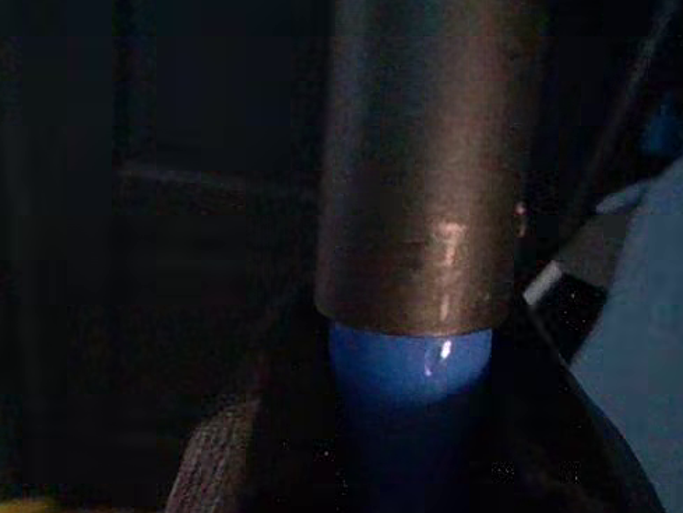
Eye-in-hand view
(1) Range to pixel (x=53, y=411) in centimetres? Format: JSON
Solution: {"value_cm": 80.0}
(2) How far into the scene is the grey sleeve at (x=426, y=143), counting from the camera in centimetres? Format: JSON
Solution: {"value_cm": 5.7}
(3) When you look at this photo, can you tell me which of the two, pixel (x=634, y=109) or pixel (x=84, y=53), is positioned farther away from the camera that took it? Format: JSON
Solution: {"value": "pixel (x=634, y=109)"}
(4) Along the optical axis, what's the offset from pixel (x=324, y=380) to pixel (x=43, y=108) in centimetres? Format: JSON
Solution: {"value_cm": 50.3}
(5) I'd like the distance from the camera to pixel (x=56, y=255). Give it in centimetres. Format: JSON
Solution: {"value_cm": 66.0}
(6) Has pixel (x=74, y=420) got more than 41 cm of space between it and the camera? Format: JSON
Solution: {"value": true}
